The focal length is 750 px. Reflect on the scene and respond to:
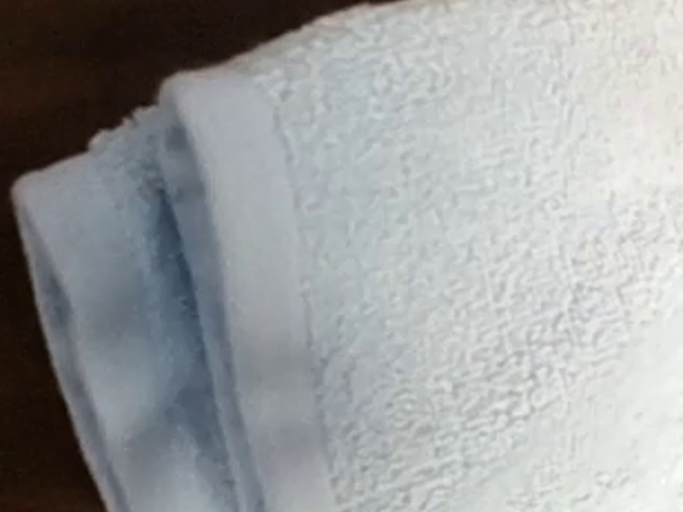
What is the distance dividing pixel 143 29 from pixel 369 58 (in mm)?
42

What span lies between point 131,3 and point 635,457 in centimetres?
13.8

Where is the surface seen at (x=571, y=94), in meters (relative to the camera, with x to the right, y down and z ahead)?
(0.041, -0.029, 0.128)

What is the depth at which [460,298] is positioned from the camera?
0.422 ft

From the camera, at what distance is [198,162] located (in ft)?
0.339

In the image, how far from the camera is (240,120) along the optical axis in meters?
0.105

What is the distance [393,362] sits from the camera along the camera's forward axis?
12.6 centimetres

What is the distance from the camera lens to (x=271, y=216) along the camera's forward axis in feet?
0.361

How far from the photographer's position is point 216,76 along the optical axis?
10.3 cm

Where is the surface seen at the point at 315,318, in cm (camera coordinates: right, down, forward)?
(-0.4, 1.0, 11.8)

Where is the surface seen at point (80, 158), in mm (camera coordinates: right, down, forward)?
(-41, -15, 113)

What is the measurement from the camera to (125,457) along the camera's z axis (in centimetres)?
11.9

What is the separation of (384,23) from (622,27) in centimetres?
4.9

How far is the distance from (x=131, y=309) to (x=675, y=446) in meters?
0.122

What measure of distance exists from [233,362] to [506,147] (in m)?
0.059

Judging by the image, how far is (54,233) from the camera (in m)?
0.109

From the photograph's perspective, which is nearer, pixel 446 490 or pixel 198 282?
pixel 198 282

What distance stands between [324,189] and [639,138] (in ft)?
0.214

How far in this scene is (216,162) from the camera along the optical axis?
0.104 metres
